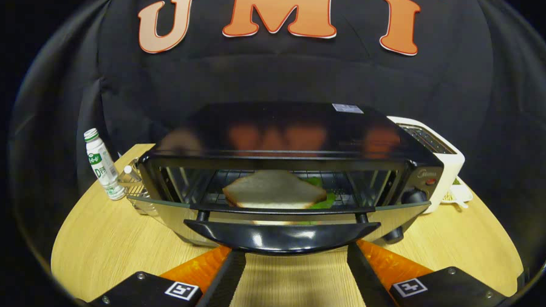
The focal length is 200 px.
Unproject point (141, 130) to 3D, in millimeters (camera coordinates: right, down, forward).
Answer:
(-593, -127, 750)

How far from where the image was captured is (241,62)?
22.07 inches

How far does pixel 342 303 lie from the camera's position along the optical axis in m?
0.172

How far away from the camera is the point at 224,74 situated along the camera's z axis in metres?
0.586

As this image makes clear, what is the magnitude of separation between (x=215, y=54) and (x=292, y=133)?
53.1 cm

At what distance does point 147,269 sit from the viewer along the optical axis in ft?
0.687

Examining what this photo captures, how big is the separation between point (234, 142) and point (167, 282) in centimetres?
14.5

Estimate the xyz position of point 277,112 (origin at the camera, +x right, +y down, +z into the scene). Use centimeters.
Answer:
(0.5, -6.5, 27.0)

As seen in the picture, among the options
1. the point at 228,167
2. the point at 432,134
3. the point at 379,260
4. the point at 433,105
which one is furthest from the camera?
the point at 433,105

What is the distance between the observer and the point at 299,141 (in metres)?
0.188

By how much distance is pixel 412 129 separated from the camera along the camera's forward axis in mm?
335

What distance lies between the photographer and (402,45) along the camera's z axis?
1.513ft

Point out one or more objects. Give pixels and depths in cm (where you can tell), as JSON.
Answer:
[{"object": "tabletop", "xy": [98, 239]}, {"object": "bottle", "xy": [102, 164]}, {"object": "toaster oven", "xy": [288, 179]}, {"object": "white appliance", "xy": [441, 152], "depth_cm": 24.5}, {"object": "door handle", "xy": [282, 235]}]

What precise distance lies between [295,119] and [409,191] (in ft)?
0.543

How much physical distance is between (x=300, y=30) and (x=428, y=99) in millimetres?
532

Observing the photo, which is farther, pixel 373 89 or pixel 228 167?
pixel 373 89

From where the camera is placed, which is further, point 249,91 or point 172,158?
point 249,91

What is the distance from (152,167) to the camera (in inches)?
6.89
